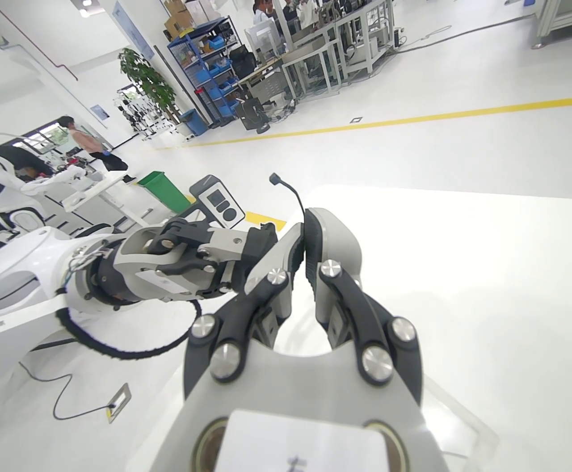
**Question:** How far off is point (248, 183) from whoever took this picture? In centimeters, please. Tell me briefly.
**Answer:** Measured from the camera, point (248, 183) is 228.6 cm away.

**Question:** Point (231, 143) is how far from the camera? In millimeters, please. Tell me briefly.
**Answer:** Point (231, 143) is at a depth of 3625 mm.

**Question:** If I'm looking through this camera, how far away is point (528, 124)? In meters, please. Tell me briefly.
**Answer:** Point (528, 124) is at a depth of 1.340 m.

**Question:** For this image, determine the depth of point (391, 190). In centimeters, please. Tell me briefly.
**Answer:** The distance between the lens and point (391, 190) is 43.5 cm.

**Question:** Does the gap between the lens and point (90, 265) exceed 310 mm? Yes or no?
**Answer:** no

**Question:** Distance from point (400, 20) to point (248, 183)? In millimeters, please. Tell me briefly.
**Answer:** A straight line from point (248, 183) to point (400, 20) would be 5016 mm long.

